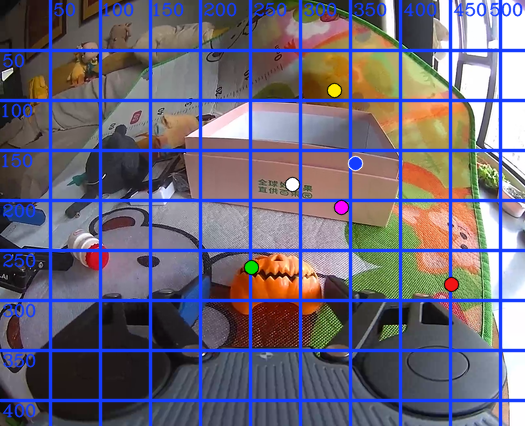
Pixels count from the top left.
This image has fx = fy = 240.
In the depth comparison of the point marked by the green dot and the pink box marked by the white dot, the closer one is the point marked by the green dot.
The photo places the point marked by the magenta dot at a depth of 8.3 inches.
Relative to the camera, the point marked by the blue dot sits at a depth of 7.3 inches.
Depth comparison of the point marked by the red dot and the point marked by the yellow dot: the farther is the point marked by the yellow dot.
